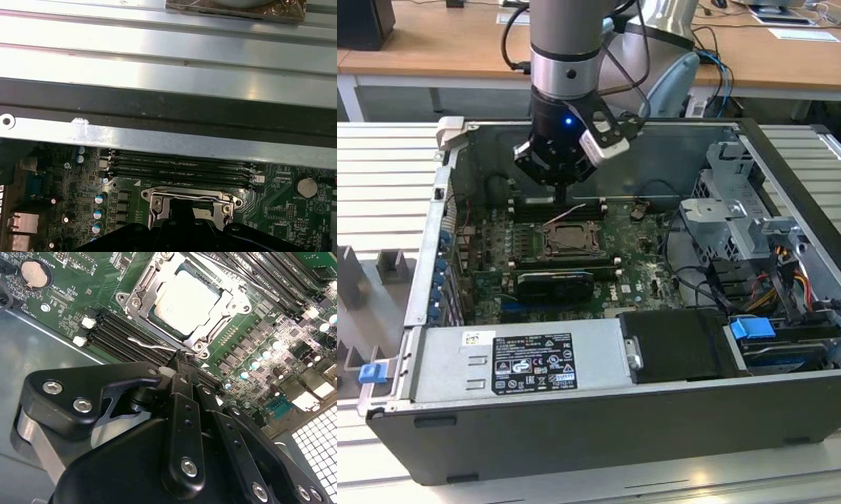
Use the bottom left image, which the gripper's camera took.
Estimate depth: the thin locking lever at (150, 345). Roughly is fine. About 201 mm.
please estimate depth for the closed cpu cover at (226, 309)
Roughly is fine. It's 180 mm away.
What depth does the camera see point (273, 455) at? Roughly is fine. Estimated at 93 mm.
